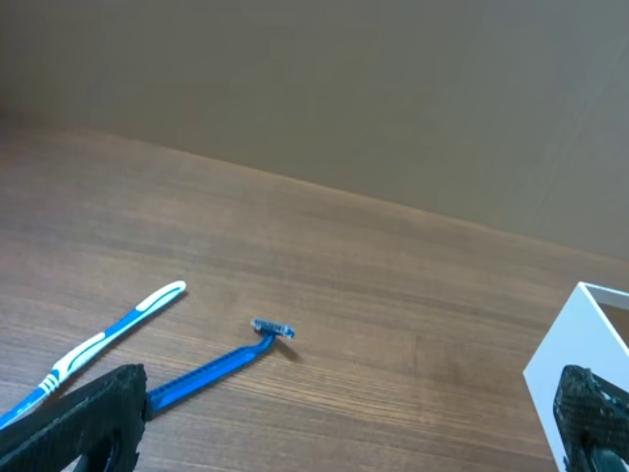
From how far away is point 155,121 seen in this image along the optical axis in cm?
62.3

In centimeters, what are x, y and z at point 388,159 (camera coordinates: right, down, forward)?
(10.6, -10.9, 59.8)

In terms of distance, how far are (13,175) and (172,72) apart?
22.5 centimetres

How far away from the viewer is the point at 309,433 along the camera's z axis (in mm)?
280

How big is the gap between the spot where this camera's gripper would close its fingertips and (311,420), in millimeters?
215

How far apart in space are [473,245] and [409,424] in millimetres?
325

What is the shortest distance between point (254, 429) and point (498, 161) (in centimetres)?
48.0

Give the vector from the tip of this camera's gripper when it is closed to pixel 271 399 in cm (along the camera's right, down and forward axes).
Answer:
(-3.7, 7.9, 20.4)

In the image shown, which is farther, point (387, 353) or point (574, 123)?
point (574, 123)

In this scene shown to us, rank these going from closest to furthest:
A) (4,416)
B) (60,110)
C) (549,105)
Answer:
(4,416) < (549,105) < (60,110)

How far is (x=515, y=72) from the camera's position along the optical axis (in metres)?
0.52

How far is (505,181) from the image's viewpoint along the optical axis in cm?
58.8

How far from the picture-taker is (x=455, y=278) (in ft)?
1.57

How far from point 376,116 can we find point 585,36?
27.1cm

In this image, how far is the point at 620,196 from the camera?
1.874ft

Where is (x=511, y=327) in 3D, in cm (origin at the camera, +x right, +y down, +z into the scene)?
(20.3, 9.4, 41.9)

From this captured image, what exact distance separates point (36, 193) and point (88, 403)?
0.47 metres

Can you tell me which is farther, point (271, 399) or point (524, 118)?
point (524, 118)

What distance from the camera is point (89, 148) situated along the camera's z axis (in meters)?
0.58

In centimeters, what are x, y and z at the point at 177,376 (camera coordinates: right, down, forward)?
(-9.3, 9.7, 30.1)

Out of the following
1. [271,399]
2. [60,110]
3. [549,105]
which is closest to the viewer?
[271,399]

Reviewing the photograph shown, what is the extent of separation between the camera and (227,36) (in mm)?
551

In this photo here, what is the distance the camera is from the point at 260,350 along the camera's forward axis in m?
0.33

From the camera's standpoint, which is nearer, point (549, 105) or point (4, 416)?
point (4, 416)

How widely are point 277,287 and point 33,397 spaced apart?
0.650ft

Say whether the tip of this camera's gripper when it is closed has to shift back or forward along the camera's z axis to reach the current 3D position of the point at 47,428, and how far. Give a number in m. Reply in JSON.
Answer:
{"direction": "back", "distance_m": 0.025}

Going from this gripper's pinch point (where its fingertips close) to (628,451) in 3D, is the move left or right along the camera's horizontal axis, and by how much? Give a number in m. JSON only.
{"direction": "right", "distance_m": 0.045}
